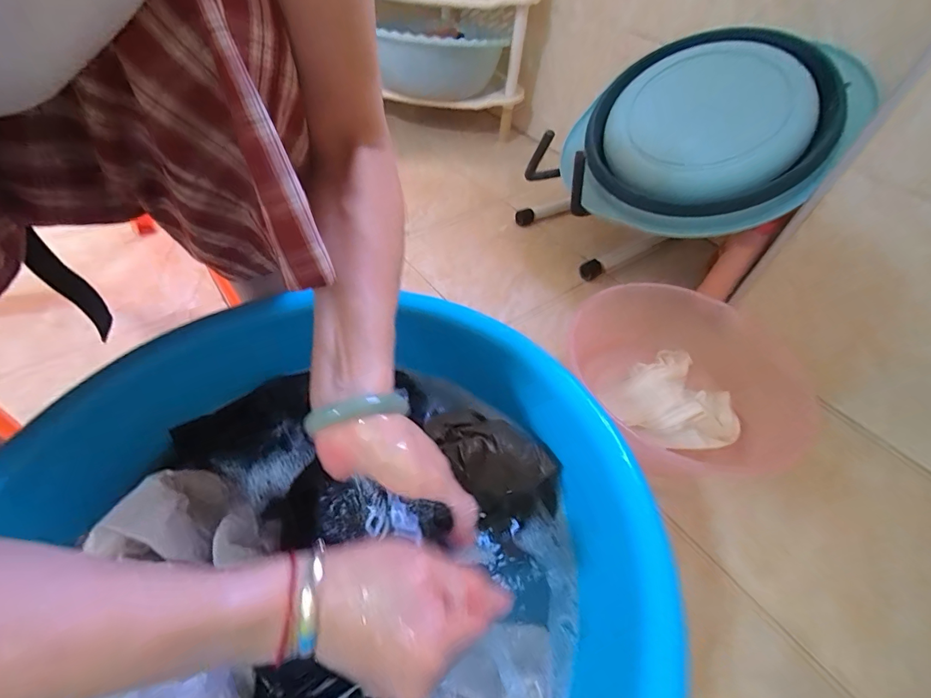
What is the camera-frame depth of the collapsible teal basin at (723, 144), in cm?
61.7
